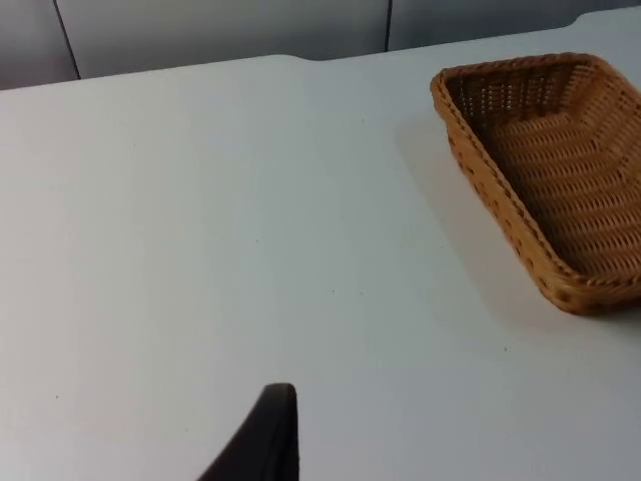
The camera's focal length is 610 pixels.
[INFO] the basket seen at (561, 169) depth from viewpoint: 23.8in
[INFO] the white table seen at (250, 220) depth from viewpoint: 22.3in
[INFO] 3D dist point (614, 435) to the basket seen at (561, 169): 10.9in
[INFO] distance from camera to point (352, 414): 17.0in
